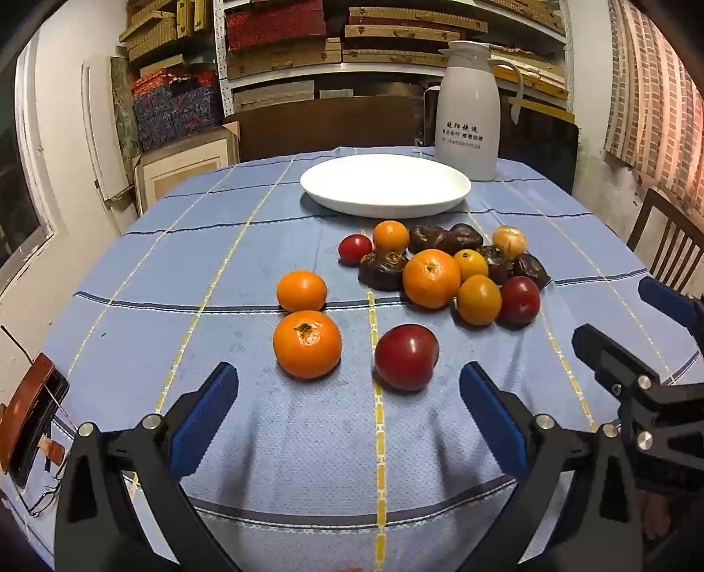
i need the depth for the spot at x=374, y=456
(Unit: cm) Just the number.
13.0
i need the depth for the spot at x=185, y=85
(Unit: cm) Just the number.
97.3
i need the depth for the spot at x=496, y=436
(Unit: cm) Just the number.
7.1
